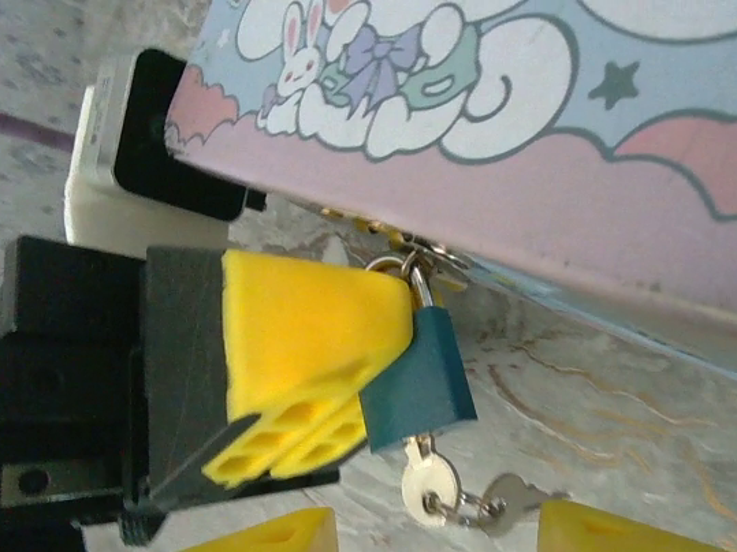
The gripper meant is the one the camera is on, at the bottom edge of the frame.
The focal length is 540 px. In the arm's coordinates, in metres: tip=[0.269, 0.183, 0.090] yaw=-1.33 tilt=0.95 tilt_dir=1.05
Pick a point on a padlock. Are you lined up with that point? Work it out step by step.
Padlock: at (420, 384)
Going straight down, the gripper lands at: (635, 482)
Error right in the picture ≈ -0.007 m
Error up in the picture ≈ 0.026 m
Picture right, in the arm's axes = (cos(yaw), sin(yaw)) = (cos(-1.33), sin(-1.33)) = (0.238, -0.971)
Picture up, in the arm's axes = (-sin(yaw), cos(yaw)) = (0.971, 0.238)
Move = error right * picture right + error up * picture up = -0.007 * (0.238, -0.971) + 0.026 * (0.971, 0.238) = (0.024, 0.013) m
New position = tip + move = (0.269, 0.183) + (0.024, 0.013) = (0.293, 0.196) m
Distance to move = sqrt(0.024^2 + 0.013^2) = 0.027 m
Lined up (within 0.02 m)? 0.027 >= 0.02, so no
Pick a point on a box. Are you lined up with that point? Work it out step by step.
Box: at (650, 152)
Going straight down, the gripper lands at: (635, 482)
Error right in the picture ≈ 0.047 m
Error up in the picture ≈ 0.049 m
Picture right, in the arm's axes = (cos(yaw), sin(yaw)) = (cos(-1.33), sin(-1.33)) = (0.238, -0.971)
Picture up, in the arm's axes = (-sin(yaw), cos(yaw)) = (0.971, 0.238)
Move = error right * picture right + error up * picture up = 0.047 * (0.238, -0.971) + 0.049 * (0.971, 0.238) = (0.059, -0.034) m
New position = tip + move = (0.269, 0.183) + (0.059, -0.034) = (0.328, 0.149) m
Distance to move = sqrt(0.059^2 + (-0.034)^2) = 0.068 m
Lined up (within 0.02 m)? 0.068 >= 0.02, so no
